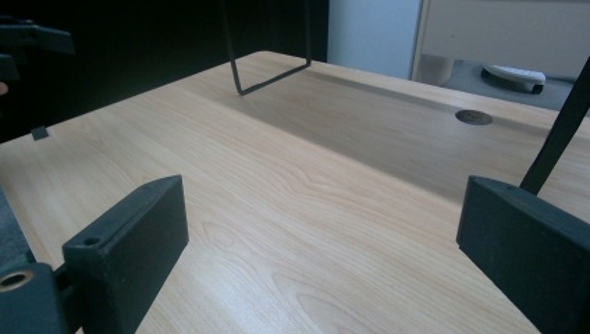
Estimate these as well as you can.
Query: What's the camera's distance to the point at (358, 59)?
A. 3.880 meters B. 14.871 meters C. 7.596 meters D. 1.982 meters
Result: D
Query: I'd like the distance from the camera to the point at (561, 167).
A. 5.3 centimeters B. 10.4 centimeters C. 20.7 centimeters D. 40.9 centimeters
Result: D
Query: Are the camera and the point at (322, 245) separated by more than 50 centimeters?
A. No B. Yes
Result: A
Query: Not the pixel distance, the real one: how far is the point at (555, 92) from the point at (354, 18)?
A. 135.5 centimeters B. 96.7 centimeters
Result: A
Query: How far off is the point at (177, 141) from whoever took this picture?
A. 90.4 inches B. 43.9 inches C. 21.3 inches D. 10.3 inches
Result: C
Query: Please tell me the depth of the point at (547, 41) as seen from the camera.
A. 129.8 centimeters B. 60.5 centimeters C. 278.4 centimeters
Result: A
